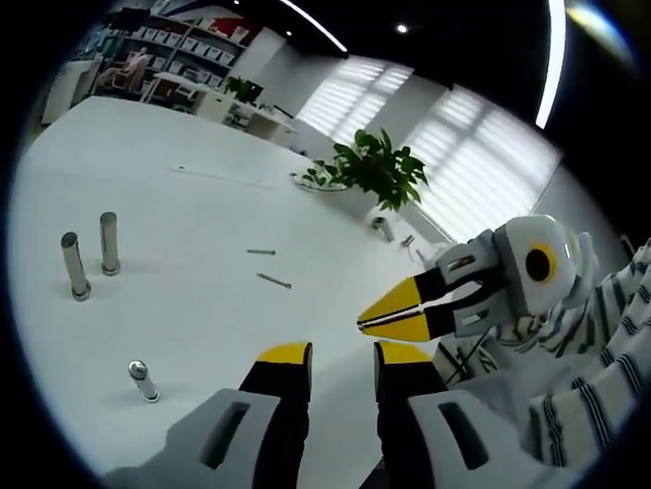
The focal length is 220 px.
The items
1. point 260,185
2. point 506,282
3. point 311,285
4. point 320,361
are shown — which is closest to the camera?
point 506,282

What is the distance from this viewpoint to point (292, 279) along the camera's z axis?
0.33m

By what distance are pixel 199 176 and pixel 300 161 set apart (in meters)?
0.80

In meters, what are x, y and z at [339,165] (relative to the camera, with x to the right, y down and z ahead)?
(-0.002, -0.312, 0.770)

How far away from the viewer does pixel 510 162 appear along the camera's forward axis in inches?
67.30

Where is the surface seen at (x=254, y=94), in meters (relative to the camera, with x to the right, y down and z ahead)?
(-1.365, -2.462, 2.586)

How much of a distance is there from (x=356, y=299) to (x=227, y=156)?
543mm

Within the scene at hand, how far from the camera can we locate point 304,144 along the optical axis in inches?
132.70

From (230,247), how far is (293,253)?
12.6 centimetres

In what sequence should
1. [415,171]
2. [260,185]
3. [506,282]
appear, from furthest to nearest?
[415,171] → [260,185] → [506,282]

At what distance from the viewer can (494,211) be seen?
6.089 feet

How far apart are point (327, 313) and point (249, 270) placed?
132 mm

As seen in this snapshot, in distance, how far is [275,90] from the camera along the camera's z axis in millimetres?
3981

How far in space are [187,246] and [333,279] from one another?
26.2 cm

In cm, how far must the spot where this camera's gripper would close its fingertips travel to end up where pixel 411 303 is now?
5.7

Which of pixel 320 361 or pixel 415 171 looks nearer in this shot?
pixel 320 361

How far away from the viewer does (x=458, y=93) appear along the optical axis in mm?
1957

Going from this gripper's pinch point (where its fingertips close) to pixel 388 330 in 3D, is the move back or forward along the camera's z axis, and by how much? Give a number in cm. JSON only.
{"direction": "forward", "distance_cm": 2.2}

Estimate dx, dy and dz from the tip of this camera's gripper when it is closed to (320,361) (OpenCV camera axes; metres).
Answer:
(-0.027, 0.081, 0.122)

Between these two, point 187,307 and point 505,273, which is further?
point 187,307

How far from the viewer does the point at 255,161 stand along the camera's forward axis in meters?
0.65

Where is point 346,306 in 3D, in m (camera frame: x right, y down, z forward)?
(0.011, 0.101, 0.362)

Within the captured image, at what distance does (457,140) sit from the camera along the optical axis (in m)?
2.05

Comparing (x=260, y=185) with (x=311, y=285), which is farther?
(x=260, y=185)

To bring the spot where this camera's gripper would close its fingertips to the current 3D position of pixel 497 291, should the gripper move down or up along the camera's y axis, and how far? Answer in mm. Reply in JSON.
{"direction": "up", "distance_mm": 22}

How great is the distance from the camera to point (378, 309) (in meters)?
0.14

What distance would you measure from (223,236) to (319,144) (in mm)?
3331
